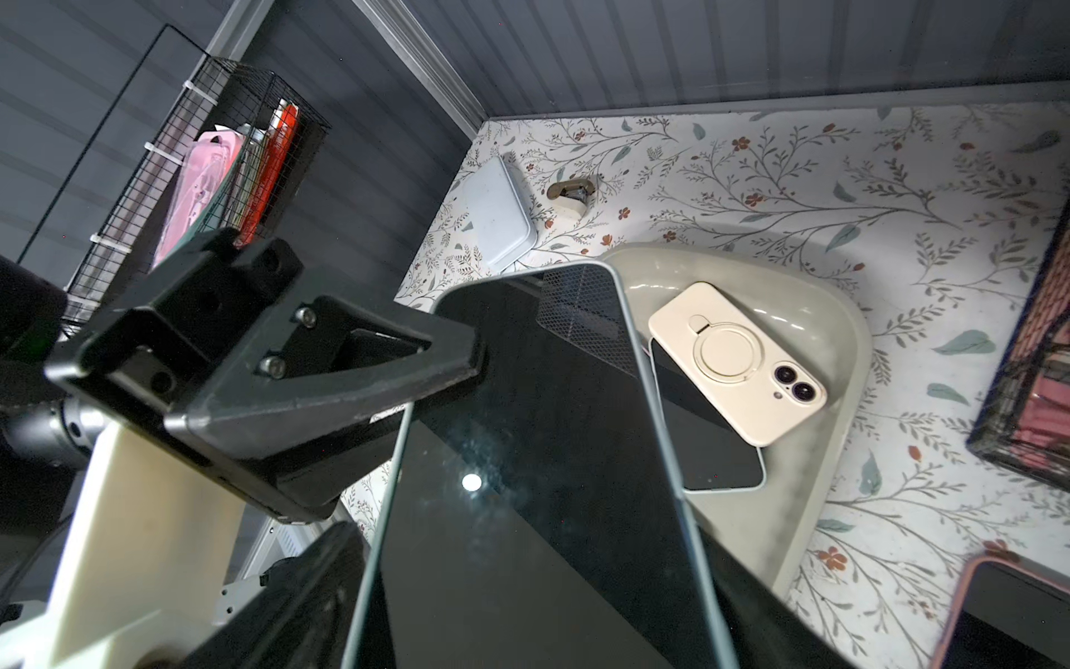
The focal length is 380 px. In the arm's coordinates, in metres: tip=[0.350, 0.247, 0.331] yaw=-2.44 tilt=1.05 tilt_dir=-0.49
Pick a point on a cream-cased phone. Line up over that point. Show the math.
Cream-cased phone: pixel (744, 372)
Where the gripper would land: (521, 541)
Error right in the image ~ 0.055 m
Error up in the image ~ 0.124 m
Image right, in the arm's axes = (cos(yaw), sin(yaw)) = (cos(-2.44), sin(-2.44)) = (-0.764, -0.645)
Image up, in the arm's axes = (-sin(yaw), cos(yaw)) = (0.645, -0.764)
Move = error right * image right + error up * image up = 0.055 * (-0.764, -0.645) + 0.124 * (0.645, -0.764) = (0.038, -0.130) m
New position = tip + move = (0.350, 0.247) + (0.038, -0.130) = (0.388, 0.117) m
Length of the move = sqrt(0.038**2 + (-0.130)**2) = 0.135 m
Lined up to begin with (within 0.02 m)? 0.135 >= 0.02, so no
